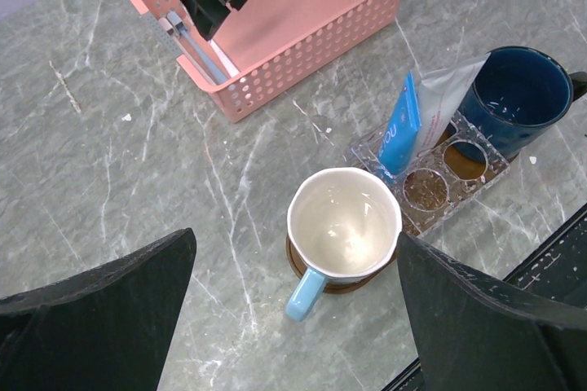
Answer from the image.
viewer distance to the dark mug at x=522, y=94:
0.36 m
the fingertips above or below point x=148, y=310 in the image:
Above
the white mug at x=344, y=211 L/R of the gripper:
Right
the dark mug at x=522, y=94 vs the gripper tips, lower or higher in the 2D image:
Higher
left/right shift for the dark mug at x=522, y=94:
Right by 0.22 m
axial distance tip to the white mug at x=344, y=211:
0.11 m
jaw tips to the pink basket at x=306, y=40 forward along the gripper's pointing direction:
0.30 m
